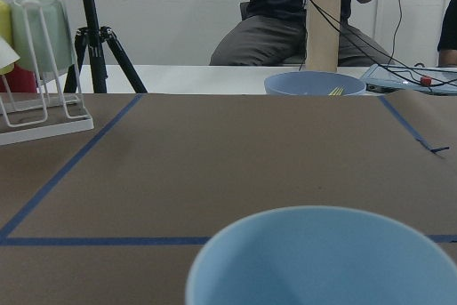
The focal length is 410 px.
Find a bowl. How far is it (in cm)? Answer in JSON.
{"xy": [299, 83], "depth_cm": 86.6}
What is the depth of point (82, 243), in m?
0.32
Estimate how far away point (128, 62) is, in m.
0.86
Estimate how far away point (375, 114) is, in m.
0.61
